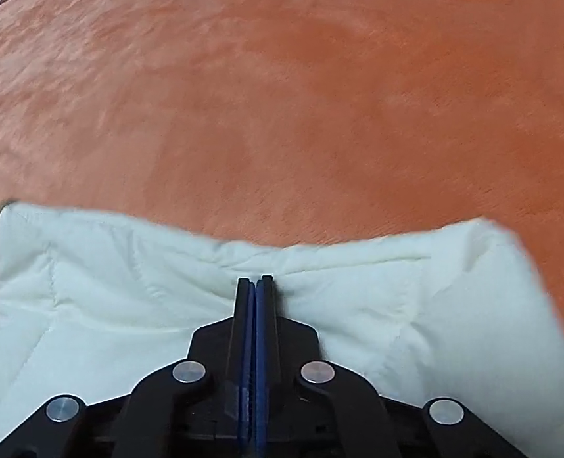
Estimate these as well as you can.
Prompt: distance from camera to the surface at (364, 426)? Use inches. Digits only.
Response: 2.7

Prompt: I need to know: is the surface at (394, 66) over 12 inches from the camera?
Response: No

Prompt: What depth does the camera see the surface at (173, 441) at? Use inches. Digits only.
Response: 2.6

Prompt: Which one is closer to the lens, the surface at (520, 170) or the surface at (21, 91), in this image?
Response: surface at (520, 170)

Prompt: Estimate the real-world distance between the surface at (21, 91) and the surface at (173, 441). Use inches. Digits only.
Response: 13.3

